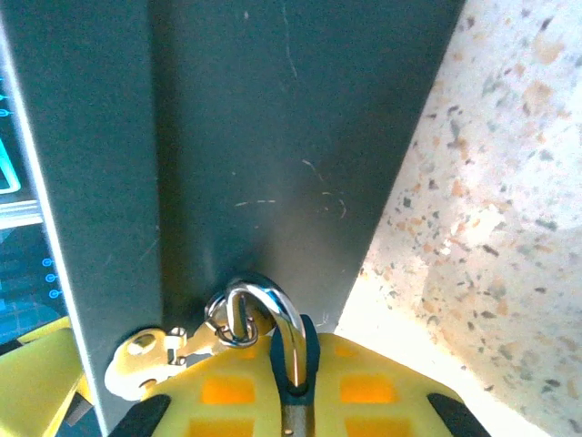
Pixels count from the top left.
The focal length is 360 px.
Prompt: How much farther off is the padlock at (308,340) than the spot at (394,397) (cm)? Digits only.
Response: 2.0

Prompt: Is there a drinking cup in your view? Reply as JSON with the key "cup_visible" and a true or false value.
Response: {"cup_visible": false}

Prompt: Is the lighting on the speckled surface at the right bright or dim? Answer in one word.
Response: Bright

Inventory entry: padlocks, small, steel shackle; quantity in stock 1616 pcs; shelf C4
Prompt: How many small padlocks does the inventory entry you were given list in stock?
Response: 1616 pcs

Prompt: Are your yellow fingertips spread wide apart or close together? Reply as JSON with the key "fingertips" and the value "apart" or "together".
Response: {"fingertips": "together"}

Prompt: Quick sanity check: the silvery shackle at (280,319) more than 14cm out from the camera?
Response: No.

